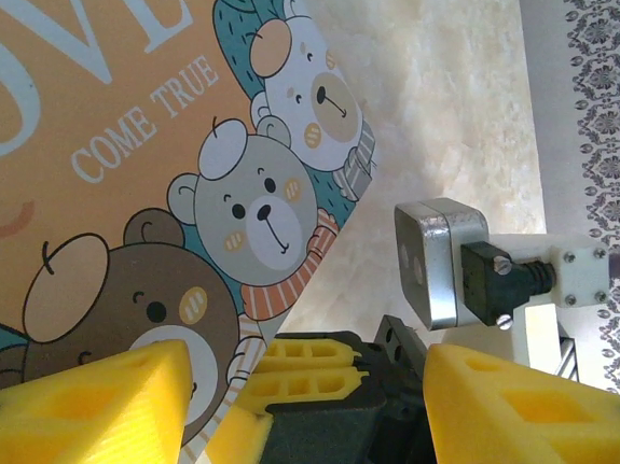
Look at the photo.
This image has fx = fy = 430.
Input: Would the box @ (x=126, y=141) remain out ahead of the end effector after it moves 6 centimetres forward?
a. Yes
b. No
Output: b. No
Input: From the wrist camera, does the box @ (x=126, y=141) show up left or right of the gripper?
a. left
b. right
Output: a. left
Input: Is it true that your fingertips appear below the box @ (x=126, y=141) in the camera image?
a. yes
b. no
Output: a. yes
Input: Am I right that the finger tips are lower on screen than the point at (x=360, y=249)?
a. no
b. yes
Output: b. yes
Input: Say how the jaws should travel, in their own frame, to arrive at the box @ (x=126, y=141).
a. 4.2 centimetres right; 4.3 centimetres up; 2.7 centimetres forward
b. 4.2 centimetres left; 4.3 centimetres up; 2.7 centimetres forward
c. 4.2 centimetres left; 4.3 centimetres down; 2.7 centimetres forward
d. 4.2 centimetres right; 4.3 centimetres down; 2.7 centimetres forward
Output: b. 4.2 centimetres left; 4.3 centimetres up; 2.7 centimetres forward
